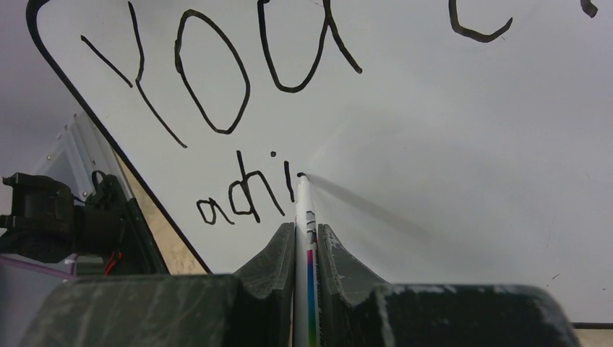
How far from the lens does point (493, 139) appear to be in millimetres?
154

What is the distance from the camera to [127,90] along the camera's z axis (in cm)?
19.0

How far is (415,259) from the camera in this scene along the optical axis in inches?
8.20

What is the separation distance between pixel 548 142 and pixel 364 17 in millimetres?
105

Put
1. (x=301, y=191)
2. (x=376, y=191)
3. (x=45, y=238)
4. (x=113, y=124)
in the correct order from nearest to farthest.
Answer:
(x=301, y=191) < (x=376, y=191) < (x=113, y=124) < (x=45, y=238)

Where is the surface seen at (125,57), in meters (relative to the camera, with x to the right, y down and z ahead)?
(-0.106, -0.069, 0.177)

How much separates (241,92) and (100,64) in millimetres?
89

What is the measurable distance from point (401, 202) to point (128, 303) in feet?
0.564

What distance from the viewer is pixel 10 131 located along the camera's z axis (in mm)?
545

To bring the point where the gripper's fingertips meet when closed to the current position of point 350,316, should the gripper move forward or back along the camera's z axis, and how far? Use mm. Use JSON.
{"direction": "back", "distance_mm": 103}

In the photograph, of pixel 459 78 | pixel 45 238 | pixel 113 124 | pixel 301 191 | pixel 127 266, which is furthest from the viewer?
pixel 127 266

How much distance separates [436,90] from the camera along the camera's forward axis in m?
0.147

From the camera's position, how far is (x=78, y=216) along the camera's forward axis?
1.273 ft

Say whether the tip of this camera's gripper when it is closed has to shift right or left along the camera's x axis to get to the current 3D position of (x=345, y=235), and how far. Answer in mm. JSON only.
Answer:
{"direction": "right", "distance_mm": 24}

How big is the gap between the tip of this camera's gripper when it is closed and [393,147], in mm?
66

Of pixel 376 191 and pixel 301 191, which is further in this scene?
pixel 376 191

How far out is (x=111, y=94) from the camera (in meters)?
0.194

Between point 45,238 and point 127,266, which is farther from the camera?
point 127,266

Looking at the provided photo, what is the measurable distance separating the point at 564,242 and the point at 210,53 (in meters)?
0.222

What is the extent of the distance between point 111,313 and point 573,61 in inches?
6.78

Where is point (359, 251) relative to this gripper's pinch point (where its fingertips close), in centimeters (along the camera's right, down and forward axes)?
(3.5, 2.5, 6.9)

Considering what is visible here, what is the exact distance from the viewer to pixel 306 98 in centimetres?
16.6

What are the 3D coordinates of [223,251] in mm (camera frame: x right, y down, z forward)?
(-74, 61, 260)

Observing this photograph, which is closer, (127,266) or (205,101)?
(205,101)

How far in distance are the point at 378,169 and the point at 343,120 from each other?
0.116ft

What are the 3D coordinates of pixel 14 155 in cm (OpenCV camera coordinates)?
(-55.2, -4.1, 57.4)

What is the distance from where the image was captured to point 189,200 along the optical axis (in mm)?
236
